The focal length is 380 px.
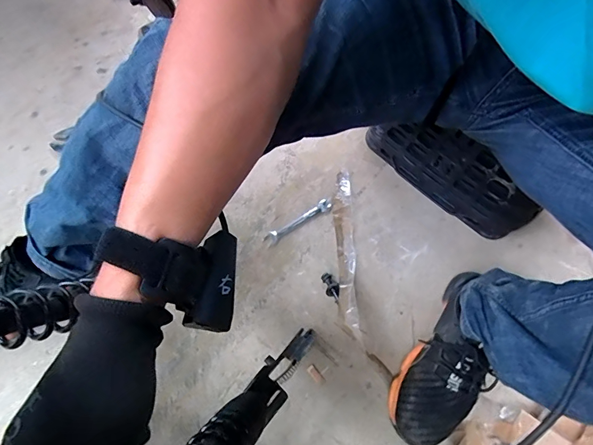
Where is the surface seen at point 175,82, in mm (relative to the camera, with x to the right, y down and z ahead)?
(-72, -83, 227)

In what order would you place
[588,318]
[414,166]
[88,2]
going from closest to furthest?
[588,318] → [414,166] → [88,2]

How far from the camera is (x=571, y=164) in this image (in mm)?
328

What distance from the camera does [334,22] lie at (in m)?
0.326

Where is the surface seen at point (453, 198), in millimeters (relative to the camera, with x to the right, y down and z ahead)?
(267, -41, 647)

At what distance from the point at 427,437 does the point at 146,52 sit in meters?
0.547

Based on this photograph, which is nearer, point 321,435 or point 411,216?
point 321,435

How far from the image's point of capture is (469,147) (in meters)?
0.567

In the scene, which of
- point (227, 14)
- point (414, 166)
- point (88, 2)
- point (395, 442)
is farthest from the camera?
point (88, 2)

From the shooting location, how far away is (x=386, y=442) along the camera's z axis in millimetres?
552

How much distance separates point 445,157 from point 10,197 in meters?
0.751

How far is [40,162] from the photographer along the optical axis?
701 millimetres

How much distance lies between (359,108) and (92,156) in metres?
0.274

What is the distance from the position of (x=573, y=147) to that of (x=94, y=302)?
0.384 m

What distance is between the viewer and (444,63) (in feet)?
1.293

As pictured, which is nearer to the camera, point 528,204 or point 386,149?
point 528,204

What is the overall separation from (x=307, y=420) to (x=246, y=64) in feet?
1.664

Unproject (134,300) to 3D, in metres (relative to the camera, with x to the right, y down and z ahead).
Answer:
(-0.091, 0.044, 0.214)

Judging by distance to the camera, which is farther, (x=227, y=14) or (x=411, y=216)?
(x=411, y=216)

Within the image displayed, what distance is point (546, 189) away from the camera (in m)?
0.359

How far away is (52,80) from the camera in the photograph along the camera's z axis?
0.774 metres

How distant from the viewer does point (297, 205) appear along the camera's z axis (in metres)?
0.685

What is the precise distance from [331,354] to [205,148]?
0.452m
